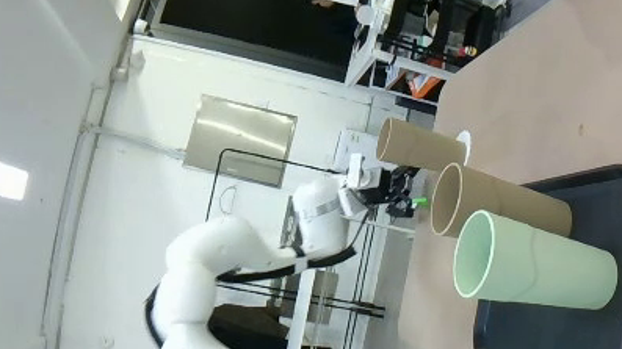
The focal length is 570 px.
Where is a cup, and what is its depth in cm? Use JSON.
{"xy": [508, 262], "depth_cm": 51.1}
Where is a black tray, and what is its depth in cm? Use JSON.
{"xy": [546, 348], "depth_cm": 66.6}
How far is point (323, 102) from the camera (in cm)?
455.1
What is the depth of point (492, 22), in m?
3.163
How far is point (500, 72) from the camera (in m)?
0.968
